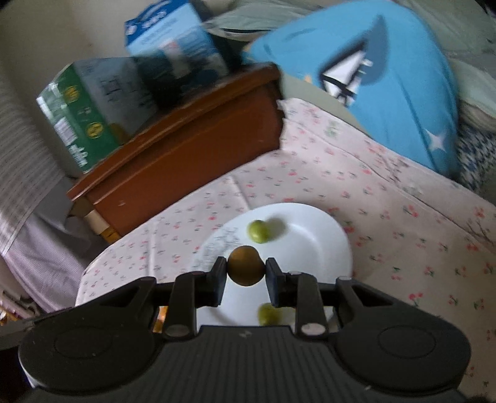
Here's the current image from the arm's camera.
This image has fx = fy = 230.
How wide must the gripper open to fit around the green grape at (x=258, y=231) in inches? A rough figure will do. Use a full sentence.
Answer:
The green grape at (x=258, y=231) has a width of 1 in.
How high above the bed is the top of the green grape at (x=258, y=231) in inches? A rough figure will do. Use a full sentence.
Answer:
The top of the green grape at (x=258, y=231) is 1 in above the bed.
